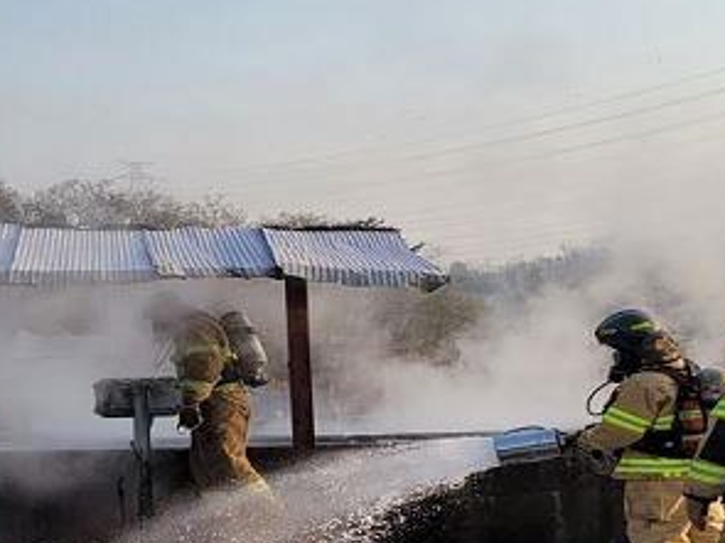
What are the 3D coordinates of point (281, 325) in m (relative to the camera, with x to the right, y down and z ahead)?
(-1.09, 0.76, 20.26)

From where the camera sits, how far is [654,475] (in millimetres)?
7923

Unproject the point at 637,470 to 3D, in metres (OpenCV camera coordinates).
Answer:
(1.54, 1.12, 7.97)

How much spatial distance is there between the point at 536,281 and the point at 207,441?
58.7 feet

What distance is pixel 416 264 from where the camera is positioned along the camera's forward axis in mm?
10356

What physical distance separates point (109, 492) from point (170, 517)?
27.3 inches

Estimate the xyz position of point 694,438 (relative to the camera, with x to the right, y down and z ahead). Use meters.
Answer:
(1.86, 0.93, 7.92)

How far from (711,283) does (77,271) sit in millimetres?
19794

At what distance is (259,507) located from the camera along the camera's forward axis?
10216 millimetres

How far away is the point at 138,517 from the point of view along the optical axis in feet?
34.5

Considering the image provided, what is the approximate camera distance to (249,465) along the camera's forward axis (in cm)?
1034

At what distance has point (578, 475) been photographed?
11221mm

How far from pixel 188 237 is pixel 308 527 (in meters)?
2.23

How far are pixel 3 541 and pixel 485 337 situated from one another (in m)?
13.6

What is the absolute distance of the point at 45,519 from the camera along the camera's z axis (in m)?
10.9

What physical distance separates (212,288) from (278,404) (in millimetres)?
13273

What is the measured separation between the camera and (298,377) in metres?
10.9

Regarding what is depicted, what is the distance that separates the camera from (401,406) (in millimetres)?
21576

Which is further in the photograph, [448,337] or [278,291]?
[448,337]
